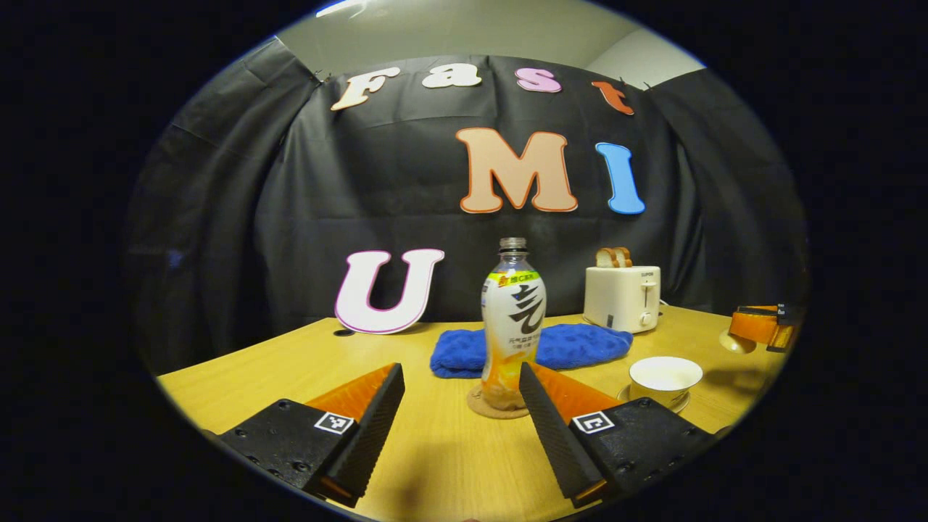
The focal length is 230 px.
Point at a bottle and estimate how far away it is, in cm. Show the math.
Position in the image: (513, 298)
Endpoints: (484, 323), (541, 323)
Size in pixels = 541 − 484 = 57 px
Real size ≈ 5.2 cm
Depth = focal length × real size / size in pixels = 230 × 5.2 / 57 = 21.0 cm
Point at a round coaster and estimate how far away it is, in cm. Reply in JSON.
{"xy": [478, 404], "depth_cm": 24.2}
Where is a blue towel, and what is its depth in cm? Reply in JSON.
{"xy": [575, 345], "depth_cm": 35.1}
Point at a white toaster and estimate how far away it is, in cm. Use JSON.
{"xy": [623, 288], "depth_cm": 45.2}
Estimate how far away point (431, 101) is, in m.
0.671
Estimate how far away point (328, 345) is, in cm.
44.3
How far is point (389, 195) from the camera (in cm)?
72.1
